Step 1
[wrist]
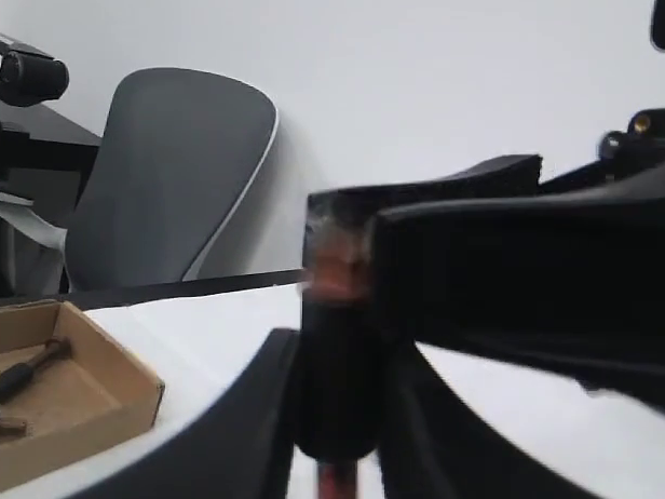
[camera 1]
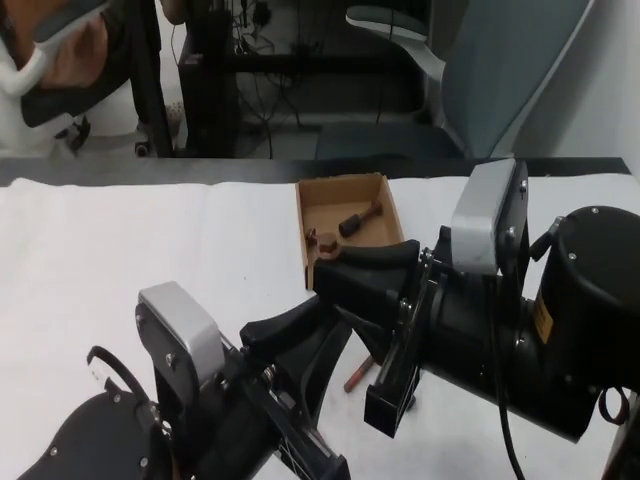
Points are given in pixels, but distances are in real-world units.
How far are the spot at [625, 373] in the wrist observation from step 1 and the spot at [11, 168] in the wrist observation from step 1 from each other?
Approximately 132.1 cm.
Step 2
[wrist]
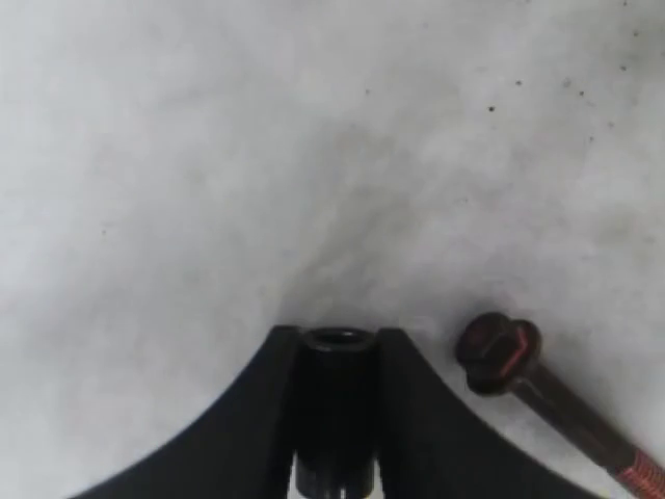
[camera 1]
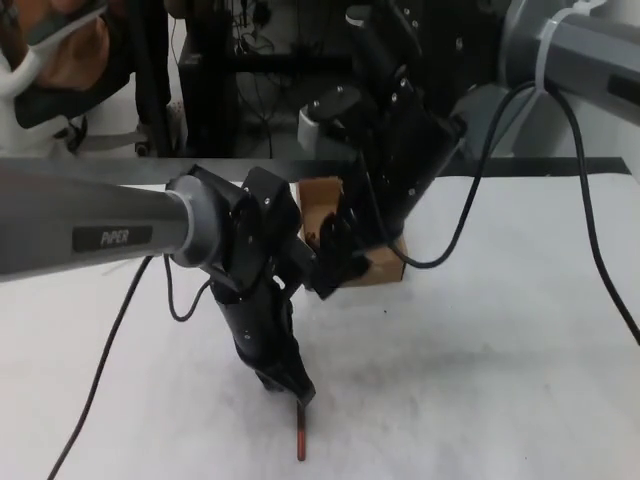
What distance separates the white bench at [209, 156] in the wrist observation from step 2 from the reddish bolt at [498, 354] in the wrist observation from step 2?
Approximately 8.2 cm.
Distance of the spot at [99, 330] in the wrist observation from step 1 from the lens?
Approximately 45.9 cm.
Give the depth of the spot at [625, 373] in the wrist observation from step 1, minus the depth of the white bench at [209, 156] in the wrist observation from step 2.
-2.9 cm.
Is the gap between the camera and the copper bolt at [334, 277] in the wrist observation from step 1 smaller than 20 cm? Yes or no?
Yes.
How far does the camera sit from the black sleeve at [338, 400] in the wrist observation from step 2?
Approximately 10.3 cm.
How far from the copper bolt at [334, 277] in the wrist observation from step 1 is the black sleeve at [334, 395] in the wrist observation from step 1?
Approximately 2.3 cm.
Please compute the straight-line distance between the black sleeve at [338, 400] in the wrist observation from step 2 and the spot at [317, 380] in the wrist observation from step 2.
Approximately 0.6 cm.
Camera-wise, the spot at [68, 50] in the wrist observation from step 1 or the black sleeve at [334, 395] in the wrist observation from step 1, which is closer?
The black sleeve at [334, 395] in the wrist observation from step 1.
